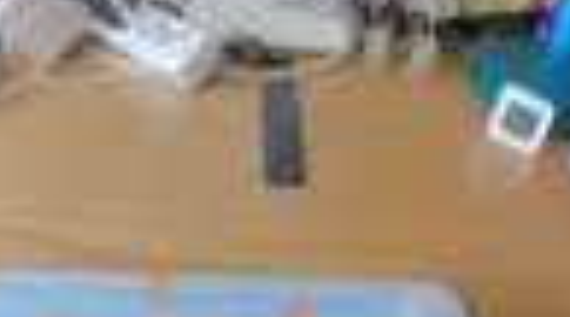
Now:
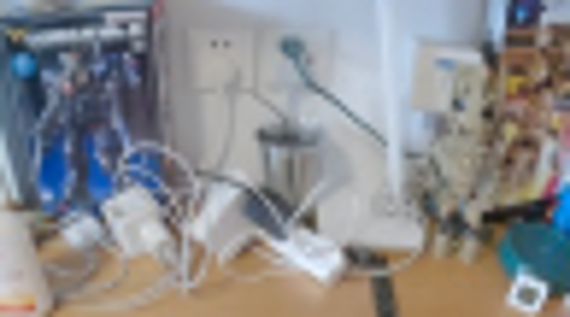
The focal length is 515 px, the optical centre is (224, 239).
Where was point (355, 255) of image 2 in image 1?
[238, 49]
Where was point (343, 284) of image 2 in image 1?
[215, 88]
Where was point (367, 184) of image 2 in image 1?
out of view
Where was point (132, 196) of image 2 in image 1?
out of view
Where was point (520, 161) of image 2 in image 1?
out of view
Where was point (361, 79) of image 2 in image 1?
out of view
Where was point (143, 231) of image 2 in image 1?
out of view
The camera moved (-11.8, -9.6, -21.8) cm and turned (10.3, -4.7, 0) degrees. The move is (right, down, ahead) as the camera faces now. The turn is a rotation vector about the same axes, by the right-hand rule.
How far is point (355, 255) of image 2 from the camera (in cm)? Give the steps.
Match in image 1: (238, 49)
Lens distortion: too large to triangulate
Depth ≈ 61.4 cm
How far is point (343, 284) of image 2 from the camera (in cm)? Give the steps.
Match in image 1: (215, 88)
Lens distortion: small
Corrected for the turn = (215, 88) rotated by (-10.3, 4.7, 0) degrees = (257, 184)
Disparity in y = 184 - 284 = -100 px
Pixels from centre = 184 - 239 = -55 px
Depth = (focal length × move down - pixels from centre × move ahead) / disparity = (515 × (-9.6) - (-55) × (-21.8)) / (-100) = (-4944 - 1199) / (-100) = -6143 / (-100) = 61.4 cm
